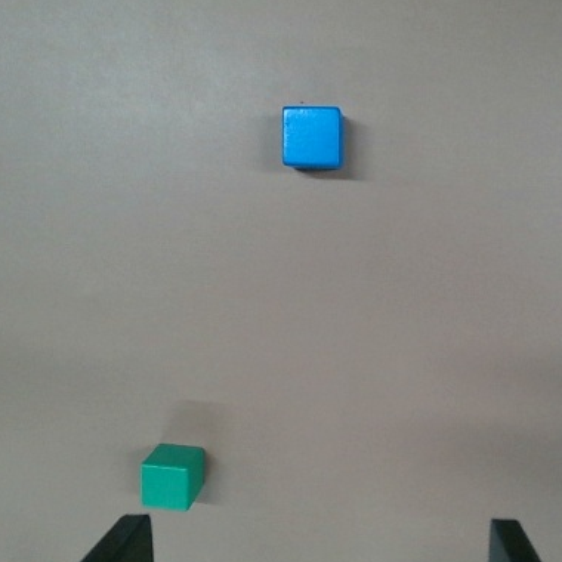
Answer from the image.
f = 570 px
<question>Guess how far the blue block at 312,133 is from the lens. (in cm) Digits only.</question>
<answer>49.5</answer>
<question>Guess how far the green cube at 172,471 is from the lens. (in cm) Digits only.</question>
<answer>57.4</answer>
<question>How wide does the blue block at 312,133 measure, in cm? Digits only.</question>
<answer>5.1</answer>
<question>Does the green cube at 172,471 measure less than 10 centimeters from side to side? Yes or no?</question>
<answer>Yes</answer>
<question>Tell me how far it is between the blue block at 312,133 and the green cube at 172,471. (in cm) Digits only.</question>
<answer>35.5</answer>
